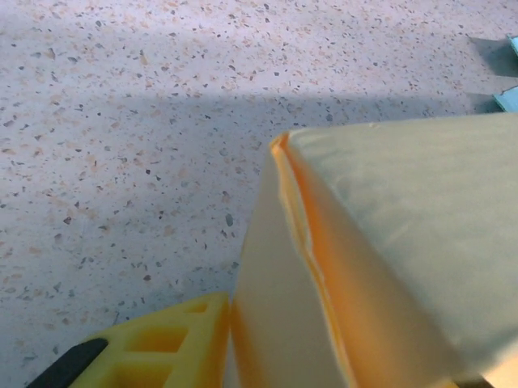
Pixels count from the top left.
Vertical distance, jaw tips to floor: 39 mm
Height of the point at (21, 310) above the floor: 0 mm
